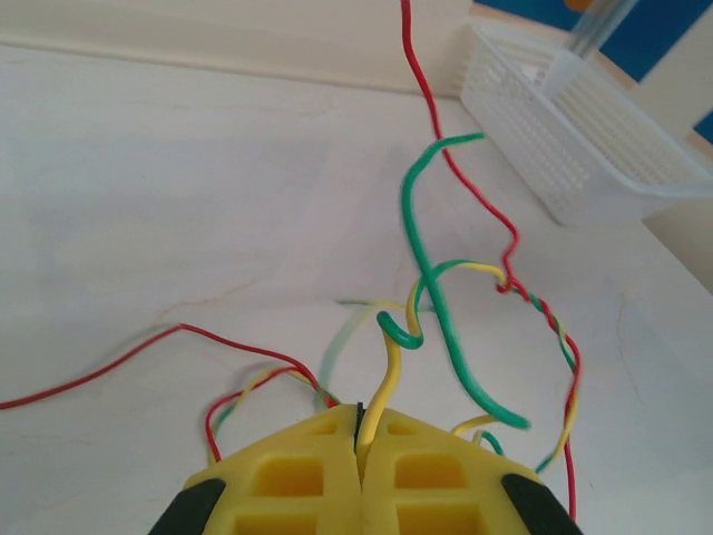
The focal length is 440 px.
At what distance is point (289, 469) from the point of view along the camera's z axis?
7.2 cm

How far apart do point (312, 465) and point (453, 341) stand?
0.30 m

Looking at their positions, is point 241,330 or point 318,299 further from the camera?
point 318,299

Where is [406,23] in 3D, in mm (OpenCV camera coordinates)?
(64, -317, 569)

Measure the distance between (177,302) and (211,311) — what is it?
0.073 ft

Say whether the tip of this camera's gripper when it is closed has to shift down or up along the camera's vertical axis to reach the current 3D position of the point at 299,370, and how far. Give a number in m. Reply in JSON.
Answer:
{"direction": "down", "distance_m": 0.033}

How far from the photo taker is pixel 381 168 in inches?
19.00

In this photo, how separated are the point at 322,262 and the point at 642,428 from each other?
321 millimetres

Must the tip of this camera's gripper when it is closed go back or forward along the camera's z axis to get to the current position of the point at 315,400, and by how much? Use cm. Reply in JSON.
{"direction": "forward", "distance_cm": 19.1}

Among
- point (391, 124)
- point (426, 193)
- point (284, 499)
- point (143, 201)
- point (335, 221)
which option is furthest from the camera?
point (391, 124)

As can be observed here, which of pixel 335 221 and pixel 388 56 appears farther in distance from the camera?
pixel 388 56

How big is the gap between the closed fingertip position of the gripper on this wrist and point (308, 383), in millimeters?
201

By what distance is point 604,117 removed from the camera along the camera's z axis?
701mm

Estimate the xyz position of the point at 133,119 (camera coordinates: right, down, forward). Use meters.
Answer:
(-0.197, -0.129, 0.381)

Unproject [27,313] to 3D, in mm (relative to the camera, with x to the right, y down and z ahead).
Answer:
(-189, 27, 249)

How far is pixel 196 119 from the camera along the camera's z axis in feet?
1.36

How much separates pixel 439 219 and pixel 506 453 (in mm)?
241

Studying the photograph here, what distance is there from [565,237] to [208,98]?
446 millimetres

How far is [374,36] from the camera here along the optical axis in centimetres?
57.2

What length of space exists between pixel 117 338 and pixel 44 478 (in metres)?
0.08

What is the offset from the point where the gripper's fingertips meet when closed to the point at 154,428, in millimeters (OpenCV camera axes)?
(-113, 53, 144)

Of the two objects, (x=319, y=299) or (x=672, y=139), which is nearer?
(x=319, y=299)

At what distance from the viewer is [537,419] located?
0.35m

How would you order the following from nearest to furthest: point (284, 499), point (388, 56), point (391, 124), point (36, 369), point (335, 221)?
point (284, 499), point (36, 369), point (335, 221), point (391, 124), point (388, 56)

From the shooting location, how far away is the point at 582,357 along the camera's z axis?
0.42 m

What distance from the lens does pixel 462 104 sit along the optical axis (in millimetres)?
680

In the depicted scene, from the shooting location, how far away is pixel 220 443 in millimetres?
246
